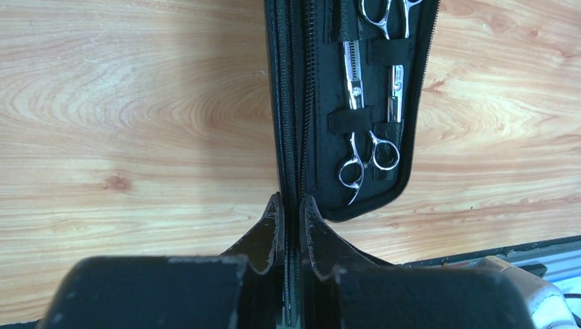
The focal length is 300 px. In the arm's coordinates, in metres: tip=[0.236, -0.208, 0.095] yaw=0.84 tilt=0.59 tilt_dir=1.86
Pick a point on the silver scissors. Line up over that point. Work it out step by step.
Silver scissors: at (351, 59)
Where the gripper would land: (256, 147)
Gap right in the picture ~ 0.070 m
Gap up in the picture ~ 0.063 m
Picture right, in the arm's axes = (cos(yaw), sin(yaw)) = (cos(0.84), sin(0.84)) = (0.667, 0.745)
Picture up, in the arm's axes = (-sin(yaw), cos(yaw)) = (-0.745, 0.667)
Move = gap right * picture right + gap up * picture up = 0.070 * (0.667, 0.745) + 0.063 * (-0.745, 0.667) = (0.000, 0.094) m
New position = tip + move = (0.236, -0.208) + (0.000, 0.094) = (0.236, -0.114) m
Length of the move = sqrt(0.000**2 + 0.094**2) = 0.094 m
Already lined up (within 0.02 m)? 0.094 >= 0.02, so no
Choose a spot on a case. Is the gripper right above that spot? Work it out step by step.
Case: at (319, 133)
Where the gripper would land: (256, 147)
Gap right in the picture ~ 0.048 m
Gap up in the picture ~ 0.009 m
Picture right, in the arm's axes = (cos(yaw), sin(yaw)) = (cos(0.84), sin(0.84)) = (0.667, 0.745)
Picture up, in the arm's axes = (-sin(yaw), cos(yaw)) = (-0.745, 0.667)
Move = gap right * picture right + gap up * picture up = 0.048 * (0.667, 0.745) + 0.009 * (-0.745, 0.667) = (0.025, 0.042) m
New position = tip + move = (0.236, -0.208) + (0.025, 0.042) = (0.261, -0.166) m
Length of the move = sqrt(0.025**2 + 0.042**2) = 0.049 m
Lined up (within 0.02 m)? 0.049 >= 0.02, so no
